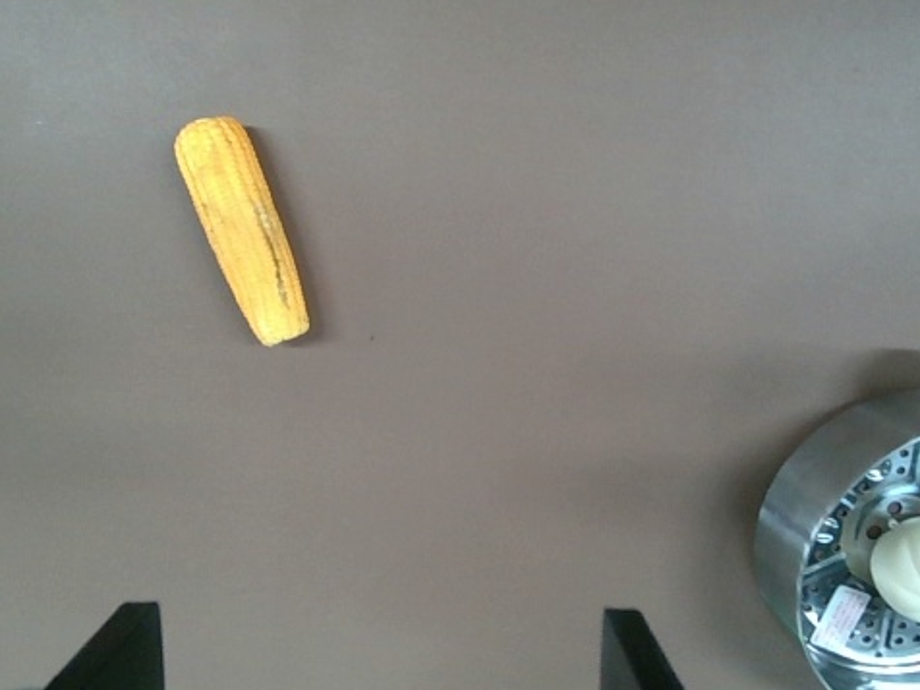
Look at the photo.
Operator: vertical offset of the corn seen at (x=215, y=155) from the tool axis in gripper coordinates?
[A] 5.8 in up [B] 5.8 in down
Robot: [A] 5.8 in up
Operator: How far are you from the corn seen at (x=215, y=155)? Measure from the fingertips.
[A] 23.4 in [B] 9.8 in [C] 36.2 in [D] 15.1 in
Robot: [D] 15.1 in
